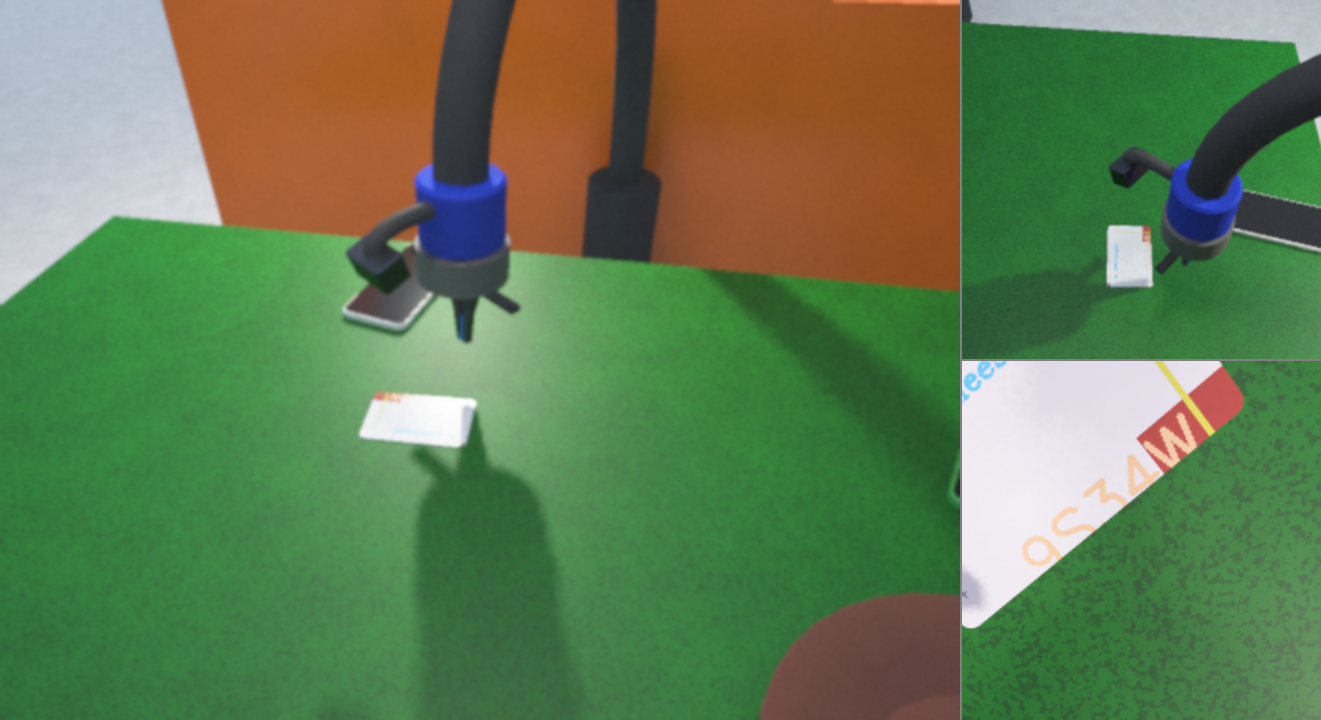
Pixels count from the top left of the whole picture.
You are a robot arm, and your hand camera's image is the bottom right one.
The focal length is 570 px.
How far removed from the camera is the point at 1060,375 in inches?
5.04

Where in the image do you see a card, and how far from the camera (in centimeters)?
(1028, 434), 13.0 centimeters

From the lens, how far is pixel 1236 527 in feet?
0.47

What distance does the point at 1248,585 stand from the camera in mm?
146

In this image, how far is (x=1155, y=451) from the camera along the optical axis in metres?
0.13
